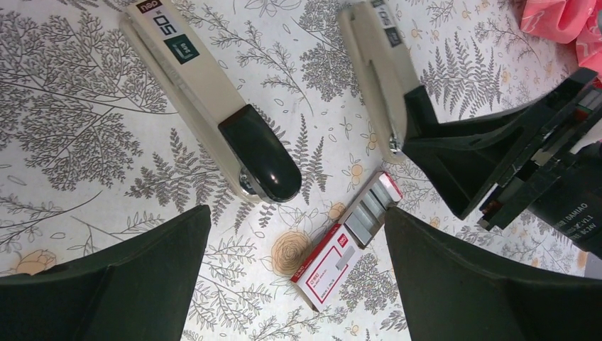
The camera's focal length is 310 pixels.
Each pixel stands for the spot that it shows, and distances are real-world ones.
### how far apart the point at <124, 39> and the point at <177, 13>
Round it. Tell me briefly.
About 5 centimeters, straight-line.

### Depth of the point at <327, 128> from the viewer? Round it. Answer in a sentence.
That's 27 centimeters.

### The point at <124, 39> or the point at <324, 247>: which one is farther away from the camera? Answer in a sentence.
The point at <324, 247> lies farther out.

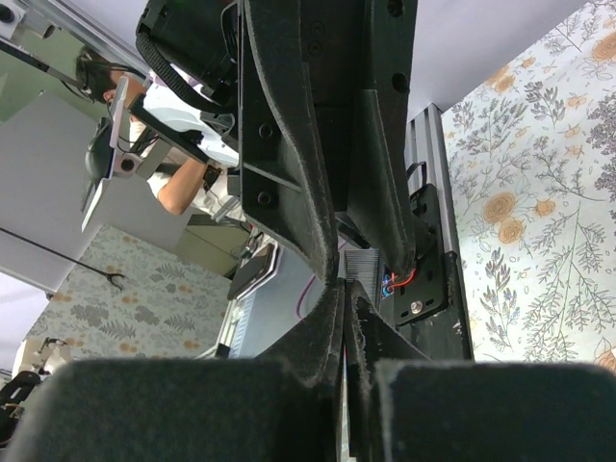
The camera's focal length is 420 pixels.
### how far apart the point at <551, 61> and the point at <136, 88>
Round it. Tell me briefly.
About 63 centimeters, straight-line.

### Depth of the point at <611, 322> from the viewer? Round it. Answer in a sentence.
That's 28 centimeters.

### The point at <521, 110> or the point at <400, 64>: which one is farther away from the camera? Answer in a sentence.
The point at <521, 110> lies farther out.

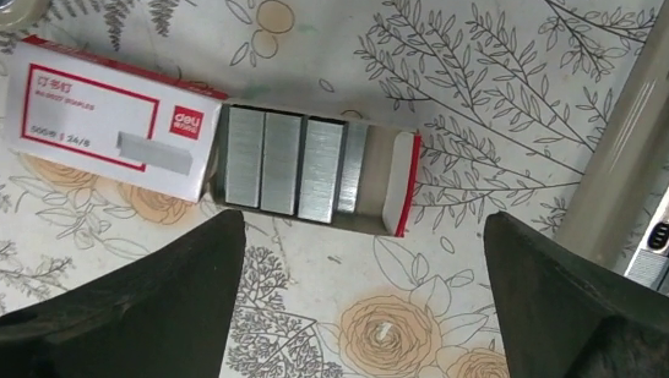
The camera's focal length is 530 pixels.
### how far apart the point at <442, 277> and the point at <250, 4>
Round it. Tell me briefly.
About 12 centimeters, straight-line.

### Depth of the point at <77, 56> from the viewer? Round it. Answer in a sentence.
That's 18 centimeters.

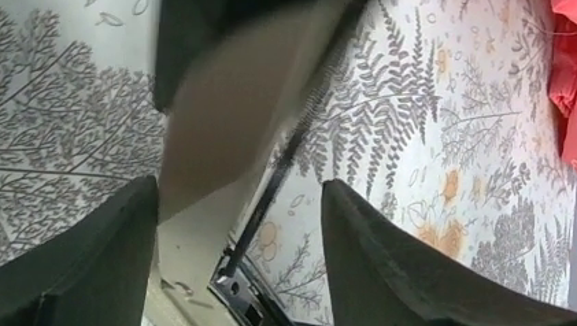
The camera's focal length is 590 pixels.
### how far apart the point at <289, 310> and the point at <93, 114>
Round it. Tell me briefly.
About 13 centimeters, straight-line.

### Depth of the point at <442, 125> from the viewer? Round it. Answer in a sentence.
That's 36 centimeters.

